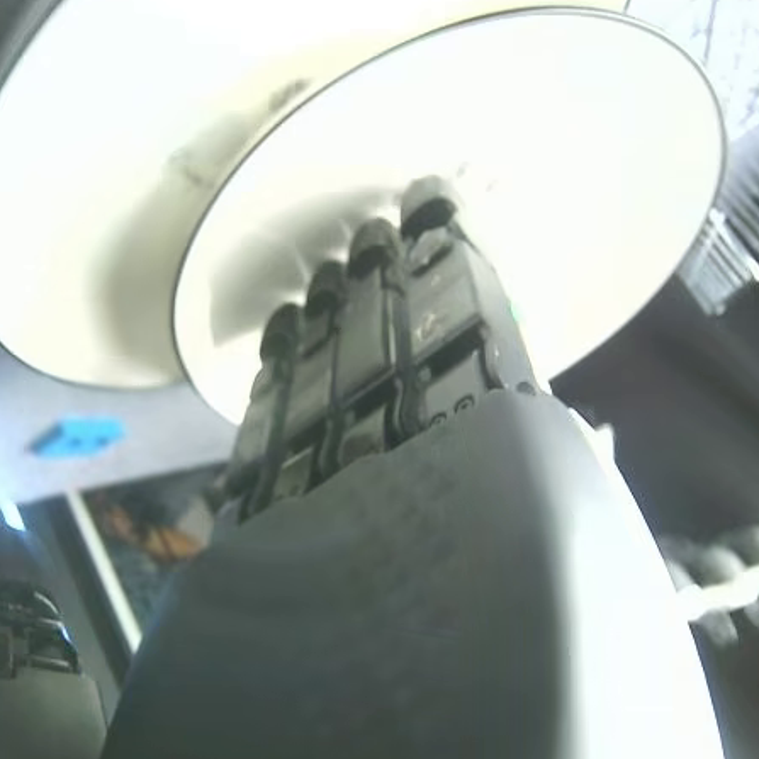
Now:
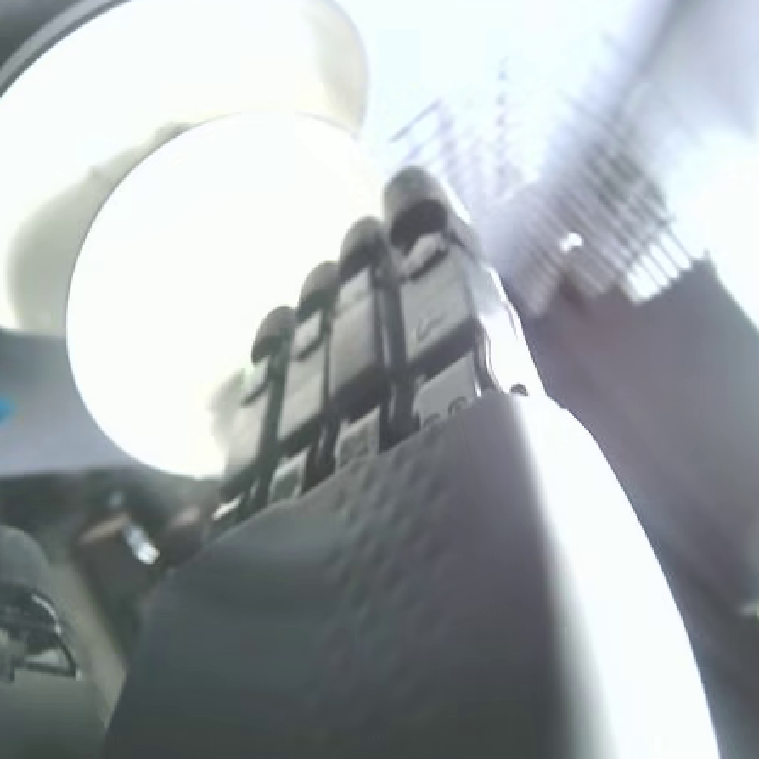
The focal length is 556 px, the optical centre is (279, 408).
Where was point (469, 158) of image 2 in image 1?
[721, 73]
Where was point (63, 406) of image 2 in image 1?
[179, 417]
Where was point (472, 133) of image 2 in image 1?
[737, 36]
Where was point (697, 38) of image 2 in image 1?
out of view
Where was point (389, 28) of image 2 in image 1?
out of view
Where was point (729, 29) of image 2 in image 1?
out of view
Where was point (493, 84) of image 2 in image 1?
out of view
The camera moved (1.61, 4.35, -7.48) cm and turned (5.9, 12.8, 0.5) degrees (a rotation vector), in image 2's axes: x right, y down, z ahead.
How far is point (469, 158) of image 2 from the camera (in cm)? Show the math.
In image 1: (721, 73)
Lens distortion: too large to triangulate
Estimated depth ≈ 41.8 cm
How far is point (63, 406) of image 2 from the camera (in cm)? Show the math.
In image 1: (179, 417)
Lens distortion: small
Without the rotation = (179, 417) rotated by (-5.9, -12.8, -0.5) degrees = (42, 479)
Shift in y = 479 - 406 = 73 px
Pixels from centre = 479 - 408 = 71 px
Depth = (focal length · move down - pixels from centre · move ahead) / shift = (556 · 4.35 - 71 · (-7.48)) / 73 = (2418.6 - (-531.08)) / 73 = 2949.68 / 73 = 40.4 cm
